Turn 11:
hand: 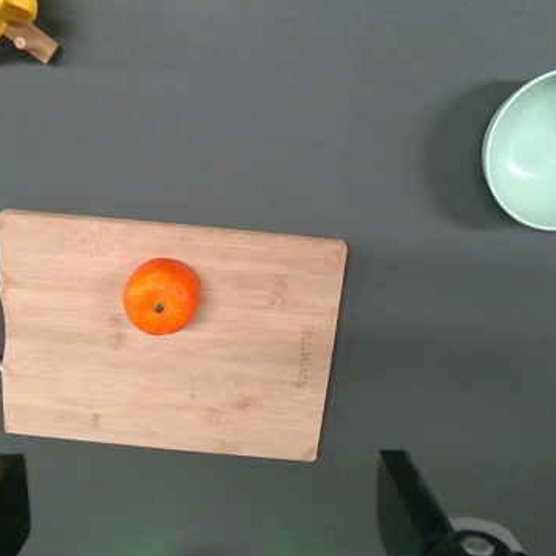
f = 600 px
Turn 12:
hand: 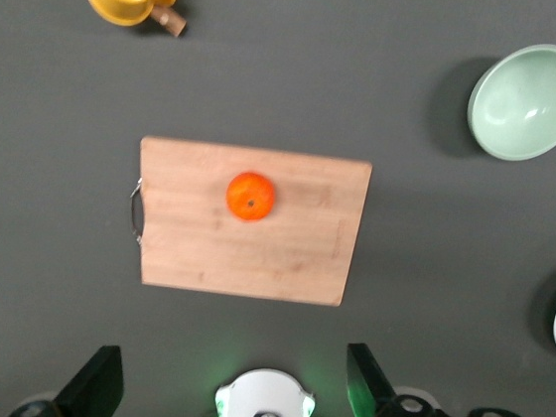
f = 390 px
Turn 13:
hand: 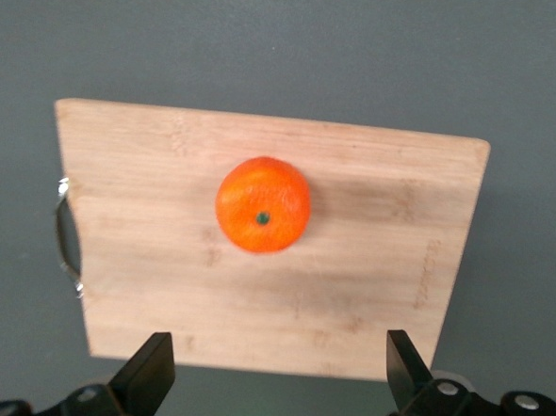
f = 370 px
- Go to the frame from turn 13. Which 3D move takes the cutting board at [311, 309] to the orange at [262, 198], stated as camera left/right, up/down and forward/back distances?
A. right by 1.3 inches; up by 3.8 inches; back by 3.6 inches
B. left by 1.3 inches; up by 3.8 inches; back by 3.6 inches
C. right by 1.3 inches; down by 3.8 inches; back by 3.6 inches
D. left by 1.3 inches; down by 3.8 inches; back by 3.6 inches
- B. left by 1.3 inches; up by 3.8 inches; back by 3.6 inches
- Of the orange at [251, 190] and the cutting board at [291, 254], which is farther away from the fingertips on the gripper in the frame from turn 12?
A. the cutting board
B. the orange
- A. the cutting board
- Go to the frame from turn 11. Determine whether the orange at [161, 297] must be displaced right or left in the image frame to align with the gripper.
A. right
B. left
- A. right
